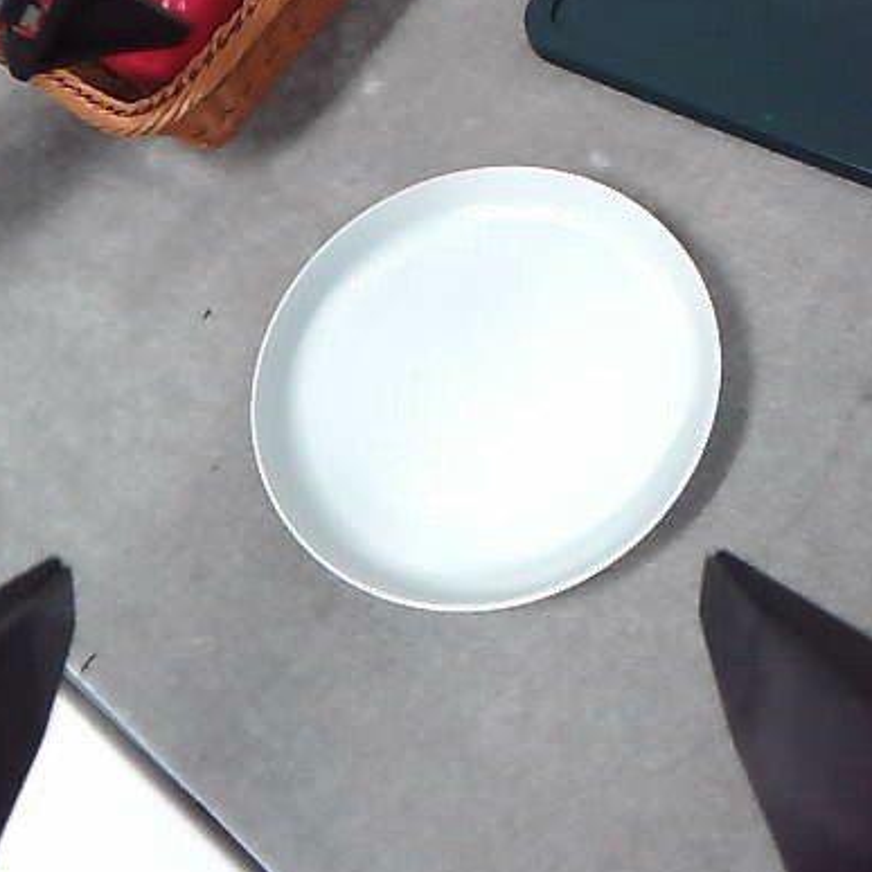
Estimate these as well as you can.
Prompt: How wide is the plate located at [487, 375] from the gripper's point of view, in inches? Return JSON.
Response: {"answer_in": 7.3}

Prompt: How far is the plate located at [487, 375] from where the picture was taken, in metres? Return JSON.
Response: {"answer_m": 0.405}

